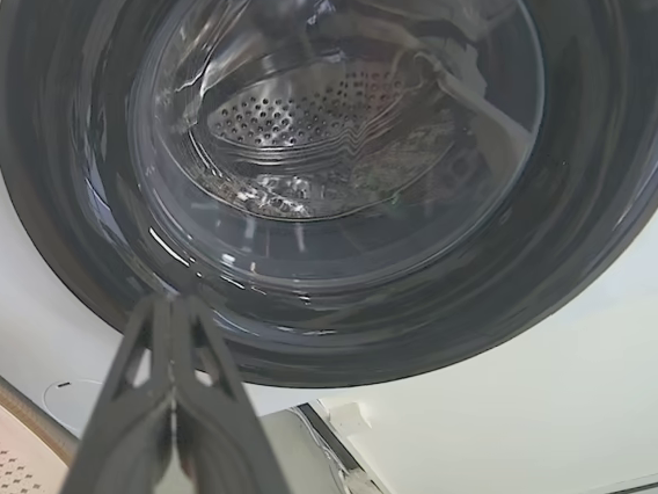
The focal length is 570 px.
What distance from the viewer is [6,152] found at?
0.377 metres

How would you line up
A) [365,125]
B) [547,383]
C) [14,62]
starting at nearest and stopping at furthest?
[14,62]
[365,125]
[547,383]

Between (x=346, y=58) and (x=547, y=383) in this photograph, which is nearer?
(x=346, y=58)

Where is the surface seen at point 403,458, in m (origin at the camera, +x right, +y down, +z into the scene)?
(0.196, 0.587, 1.682)

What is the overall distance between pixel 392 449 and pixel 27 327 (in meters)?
1.306

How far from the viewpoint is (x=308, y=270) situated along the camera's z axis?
53.1cm

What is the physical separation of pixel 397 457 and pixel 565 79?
143.4 cm

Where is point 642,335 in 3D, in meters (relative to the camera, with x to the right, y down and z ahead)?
(0.657, 0.190, 1.416)

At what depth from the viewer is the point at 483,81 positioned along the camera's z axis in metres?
0.435

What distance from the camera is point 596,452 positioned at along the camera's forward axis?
1711mm

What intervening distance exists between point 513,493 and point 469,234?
156.1cm

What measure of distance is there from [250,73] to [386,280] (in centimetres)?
21.5

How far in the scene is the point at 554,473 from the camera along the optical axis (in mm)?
1763

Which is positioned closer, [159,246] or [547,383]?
[159,246]

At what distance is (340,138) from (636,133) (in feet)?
0.652

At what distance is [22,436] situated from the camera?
1.492 ft

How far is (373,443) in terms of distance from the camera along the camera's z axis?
1623 mm

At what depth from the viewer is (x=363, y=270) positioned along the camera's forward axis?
530 mm

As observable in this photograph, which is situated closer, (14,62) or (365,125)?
(14,62)

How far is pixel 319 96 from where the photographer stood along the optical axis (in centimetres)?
45.6

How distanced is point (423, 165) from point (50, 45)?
30.5 cm

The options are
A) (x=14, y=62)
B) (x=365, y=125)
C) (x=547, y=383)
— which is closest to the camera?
(x=14, y=62)

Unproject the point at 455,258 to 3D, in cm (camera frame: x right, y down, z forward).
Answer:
(10.0, 0.9, 50.8)
